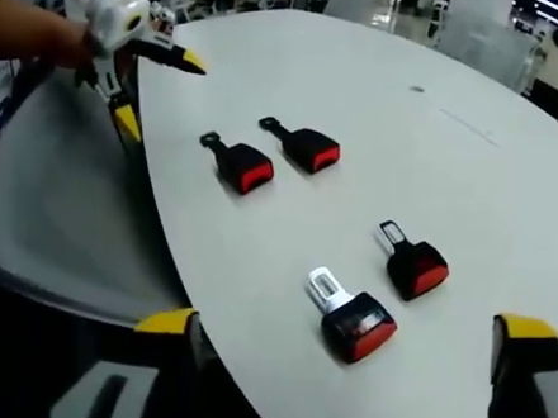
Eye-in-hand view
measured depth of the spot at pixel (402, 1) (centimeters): 338.0
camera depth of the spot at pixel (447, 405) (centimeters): 14.6
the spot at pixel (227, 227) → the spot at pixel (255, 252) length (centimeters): 4.6
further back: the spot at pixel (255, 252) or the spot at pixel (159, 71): spot at pixel (159, 71)
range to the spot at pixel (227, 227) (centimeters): 29.0
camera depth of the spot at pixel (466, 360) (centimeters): 17.0
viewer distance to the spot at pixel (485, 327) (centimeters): 18.6
